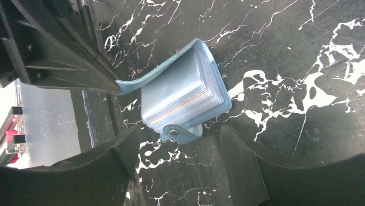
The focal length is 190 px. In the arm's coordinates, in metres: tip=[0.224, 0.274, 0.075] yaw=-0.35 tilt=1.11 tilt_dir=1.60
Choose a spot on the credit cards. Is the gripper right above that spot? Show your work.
Credit cards: pixel (189, 103)
Spot straight below the gripper: (216, 127)
Error right in the image ≈ -0.005 m
Error up in the image ≈ 0.024 m
Image right, in the arm's axes = (cos(yaw), sin(yaw)) = (cos(-0.35), sin(-0.35)) = (0.939, -0.343)
Image up, in the arm's axes = (-sin(yaw), cos(yaw)) = (0.343, 0.939)
Move = error right × image right + error up × image up = -0.005 × (0.939, -0.343) + 0.024 × (0.343, 0.939) = (0.004, 0.024) m
Goal = tip + move = (0.224, 0.274) + (0.004, 0.024) = (0.228, 0.298) m
Distance to move = √(0.004² + 0.024²) = 0.024 m
Lined up (within 0.02 m)? 0.024 ≥ 0.02, so no
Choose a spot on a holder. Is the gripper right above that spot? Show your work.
Holder: pixel (215, 92)
Spot straight below the gripper: (216, 127)
Error right in the image ≈ 0.015 m
Error up in the image ≈ 0.033 m
Image right, in the arm's axes = (cos(yaw), sin(yaw)) = (cos(-0.35), sin(-0.35)) = (0.939, -0.343)
Image up, in the arm's axes = (-sin(yaw), cos(yaw)) = (0.343, 0.939)
Move = error right × image right + error up × image up = 0.015 × (0.939, -0.343) + 0.033 × (0.343, 0.939) = (0.025, 0.026) m
Goal = tip + move = (0.224, 0.274) + (0.025, 0.026) = (0.249, 0.300) m
Distance to move = √(0.025² + 0.026²) = 0.036 m
Lined up (within 0.02 m)? 0.036 ≥ 0.02, so no
